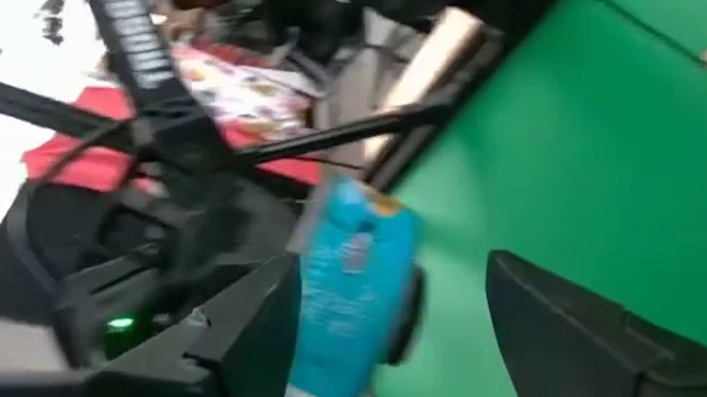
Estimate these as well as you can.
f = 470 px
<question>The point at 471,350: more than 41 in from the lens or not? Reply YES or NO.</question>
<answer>NO</answer>
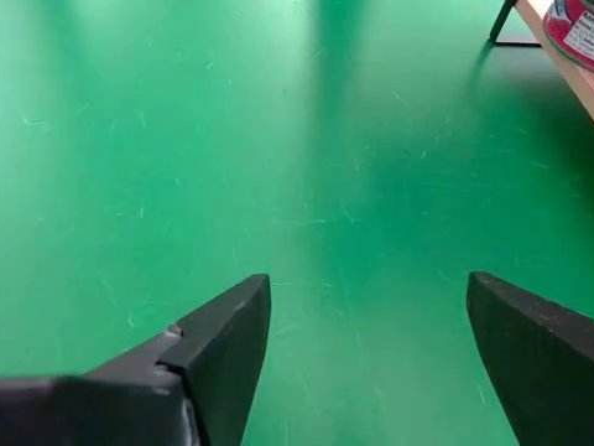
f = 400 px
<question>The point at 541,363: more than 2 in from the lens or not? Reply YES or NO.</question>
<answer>YES</answer>
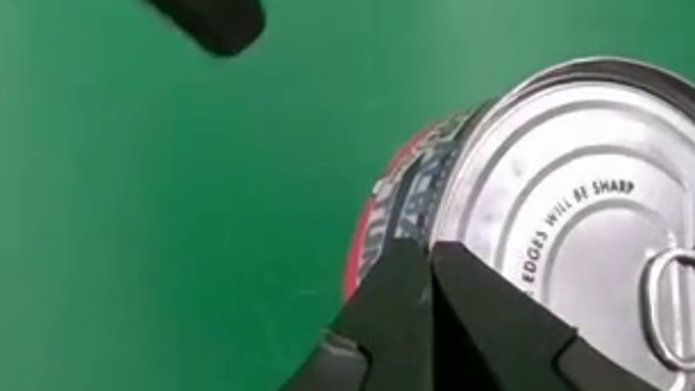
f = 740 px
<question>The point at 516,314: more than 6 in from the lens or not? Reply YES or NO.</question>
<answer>NO</answer>
